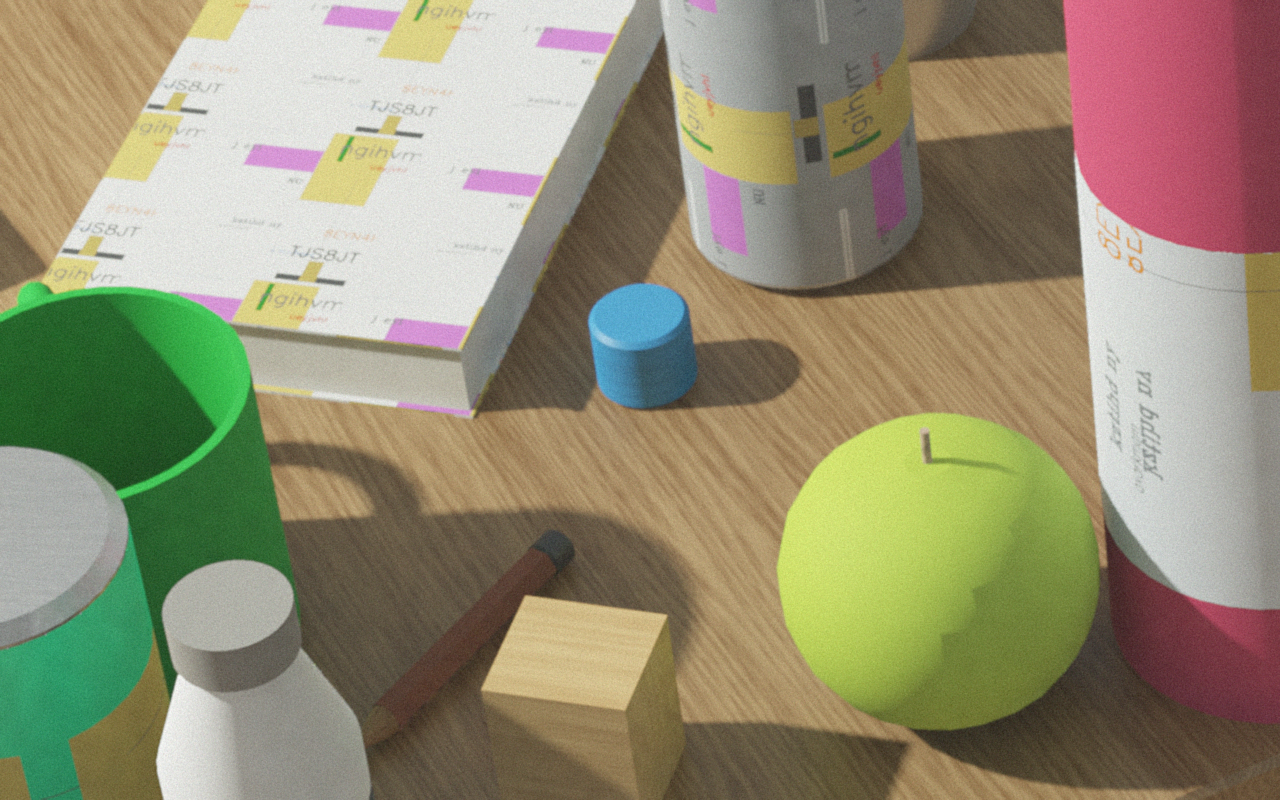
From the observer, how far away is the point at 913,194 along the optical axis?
5.126 ft

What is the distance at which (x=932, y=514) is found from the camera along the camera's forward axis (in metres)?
1.38

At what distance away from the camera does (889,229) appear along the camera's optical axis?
1556 mm

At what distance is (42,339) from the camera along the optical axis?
4.808ft

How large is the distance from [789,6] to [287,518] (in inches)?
7.67

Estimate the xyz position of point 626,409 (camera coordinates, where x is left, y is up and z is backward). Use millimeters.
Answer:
(4, -3, -1532)

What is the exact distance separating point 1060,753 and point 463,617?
0.16 metres

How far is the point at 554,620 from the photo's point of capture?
1404mm

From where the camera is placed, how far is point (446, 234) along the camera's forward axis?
5.113 ft

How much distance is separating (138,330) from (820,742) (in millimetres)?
212

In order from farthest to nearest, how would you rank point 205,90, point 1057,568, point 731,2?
1. point 205,90
2. point 731,2
3. point 1057,568

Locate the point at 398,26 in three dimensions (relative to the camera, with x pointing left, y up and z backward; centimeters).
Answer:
(7.1, 11.0, -163.5)

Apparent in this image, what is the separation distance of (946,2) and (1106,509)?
26.2 cm

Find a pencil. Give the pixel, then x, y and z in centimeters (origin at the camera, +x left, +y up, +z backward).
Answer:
(467, 636), at (4.5, -6.2, -145.6)

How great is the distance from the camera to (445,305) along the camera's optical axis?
1.53 metres

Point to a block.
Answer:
[584, 704]

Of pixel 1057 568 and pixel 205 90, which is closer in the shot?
pixel 1057 568

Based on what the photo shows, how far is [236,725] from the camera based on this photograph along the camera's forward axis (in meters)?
1.27

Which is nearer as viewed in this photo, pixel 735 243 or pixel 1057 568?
pixel 1057 568
